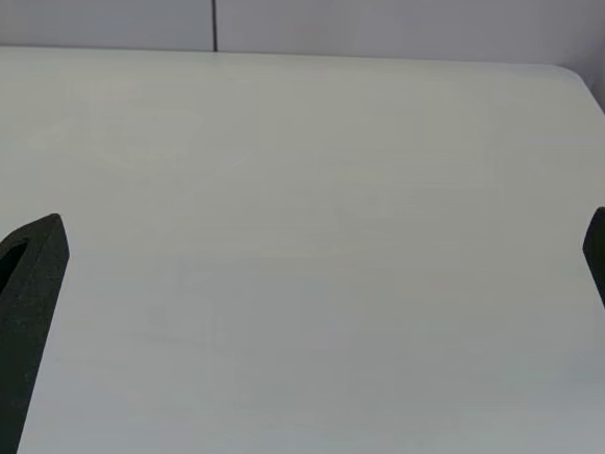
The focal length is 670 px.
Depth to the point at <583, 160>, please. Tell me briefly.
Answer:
Depth: 56.0 centimeters.
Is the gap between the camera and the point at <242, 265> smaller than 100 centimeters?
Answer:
yes
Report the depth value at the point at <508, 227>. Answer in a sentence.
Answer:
It's 48.6 centimeters away.
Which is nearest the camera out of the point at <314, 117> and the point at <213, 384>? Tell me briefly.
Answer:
Looks like the point at <213, 384>.
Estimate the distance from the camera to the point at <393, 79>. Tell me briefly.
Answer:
About 66.1 centimeters from the camera.
